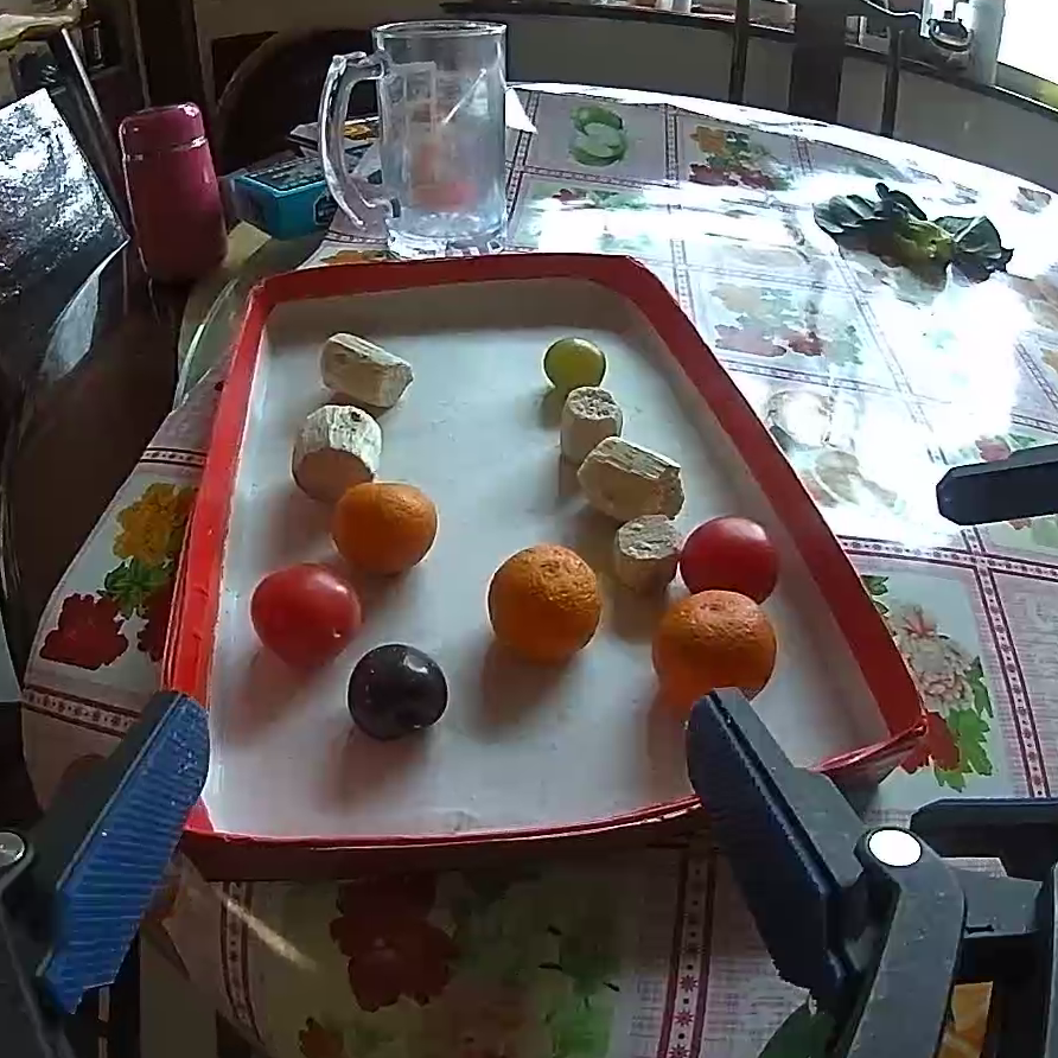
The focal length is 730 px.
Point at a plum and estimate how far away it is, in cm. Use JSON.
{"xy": [396, 692], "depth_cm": 19.1}
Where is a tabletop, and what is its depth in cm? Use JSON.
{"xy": [898, 342], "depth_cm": 37.2}
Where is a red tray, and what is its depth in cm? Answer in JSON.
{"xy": [222, 484], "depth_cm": 25.8}
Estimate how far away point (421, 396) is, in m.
0.33
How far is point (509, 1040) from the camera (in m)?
0.14
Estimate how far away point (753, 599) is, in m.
0.22
